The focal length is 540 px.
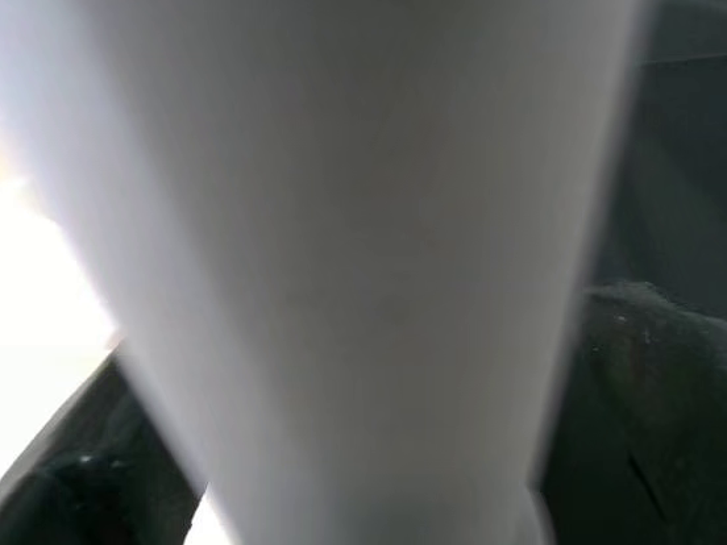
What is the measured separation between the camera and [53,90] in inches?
1.81

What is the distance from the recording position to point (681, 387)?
6.8 centimetres

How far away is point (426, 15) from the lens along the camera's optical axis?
38 mm

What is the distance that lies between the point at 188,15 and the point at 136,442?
0.050 metres

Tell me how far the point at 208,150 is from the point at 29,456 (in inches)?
1.60

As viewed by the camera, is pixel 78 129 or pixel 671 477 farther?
pixel 671 477

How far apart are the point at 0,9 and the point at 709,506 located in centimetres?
9.5

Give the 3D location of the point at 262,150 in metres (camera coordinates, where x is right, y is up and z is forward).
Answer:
(-0.012, 0.015, 0.066)

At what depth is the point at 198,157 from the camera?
2.43 inches

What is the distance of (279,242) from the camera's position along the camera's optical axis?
0.233 feet

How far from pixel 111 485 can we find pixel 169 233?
0.103 ft

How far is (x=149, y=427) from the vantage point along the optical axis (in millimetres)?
67

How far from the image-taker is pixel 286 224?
69 mm

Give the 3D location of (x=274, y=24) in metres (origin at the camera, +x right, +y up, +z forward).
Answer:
(-0.006, 0.018, 0.037)

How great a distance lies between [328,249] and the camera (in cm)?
6.6

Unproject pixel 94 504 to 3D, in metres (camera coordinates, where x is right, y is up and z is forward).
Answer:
(-0.031, -0.026, 0.062)

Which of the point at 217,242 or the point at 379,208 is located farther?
the point at 217,242

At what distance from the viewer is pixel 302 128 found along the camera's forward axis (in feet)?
0.203

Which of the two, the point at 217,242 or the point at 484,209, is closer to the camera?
the point at 484,209

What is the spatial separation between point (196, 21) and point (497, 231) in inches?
1.31

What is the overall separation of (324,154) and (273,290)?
0.022m
